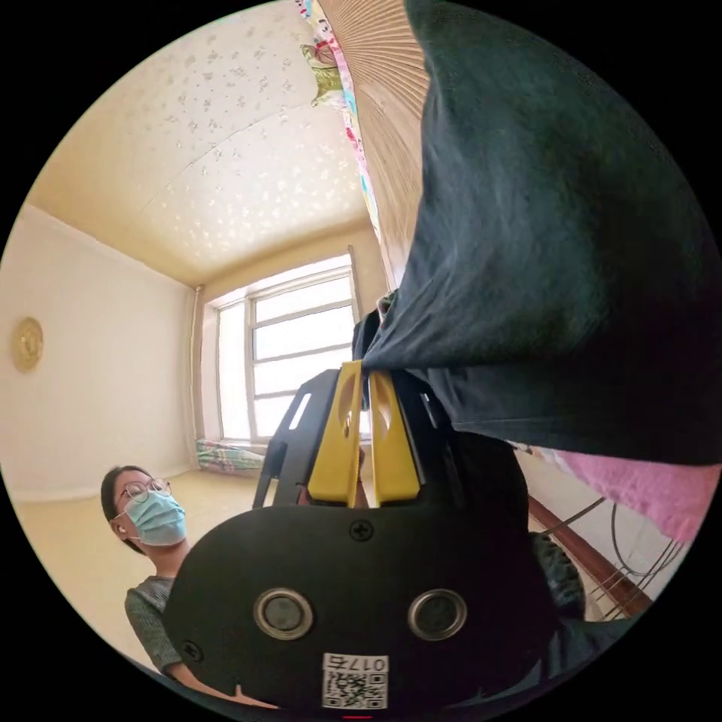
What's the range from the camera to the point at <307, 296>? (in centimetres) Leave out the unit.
195.4
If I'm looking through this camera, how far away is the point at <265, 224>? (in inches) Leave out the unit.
56.6
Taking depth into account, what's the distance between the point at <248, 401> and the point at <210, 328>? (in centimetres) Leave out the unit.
104.3
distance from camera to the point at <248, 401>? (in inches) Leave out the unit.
76.4
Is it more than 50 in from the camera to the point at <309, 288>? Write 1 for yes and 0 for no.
1
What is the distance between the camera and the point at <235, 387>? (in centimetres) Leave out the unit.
204.3
